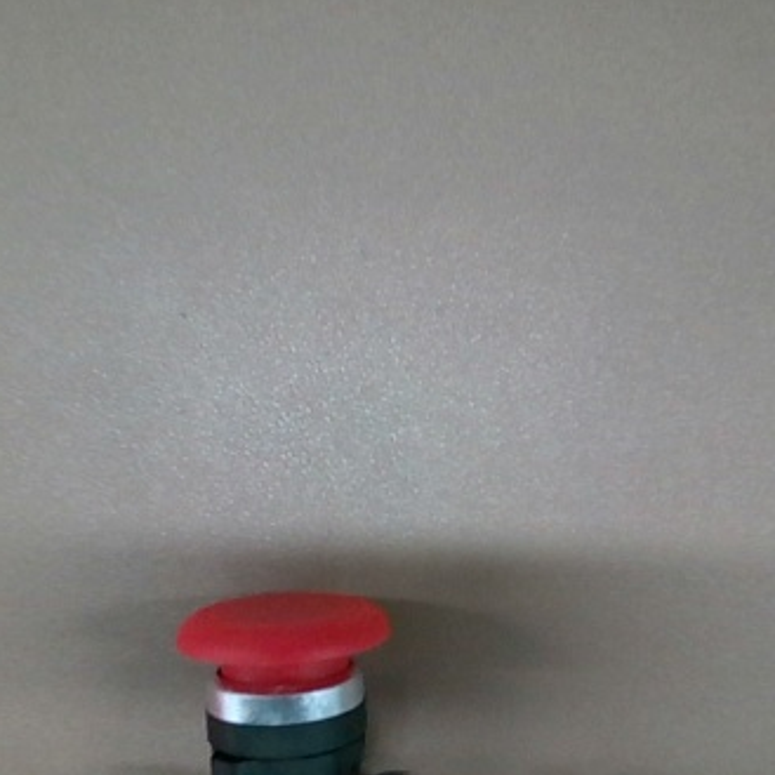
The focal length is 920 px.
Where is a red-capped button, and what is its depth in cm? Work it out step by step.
Pixel: (274, 641)
Endpoints: (182, 651), (387, 635)
Span in pixels = √((387 − 182)² + (651 − 635)²) = 206 px
Real span ≈ 3.7 cm
Depth = focal length × real span / span in pixels = 920 × 3.7 / 206 = 16.5 cm
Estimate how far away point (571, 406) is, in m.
0.186
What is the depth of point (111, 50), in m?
0.184
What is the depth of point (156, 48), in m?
0.184
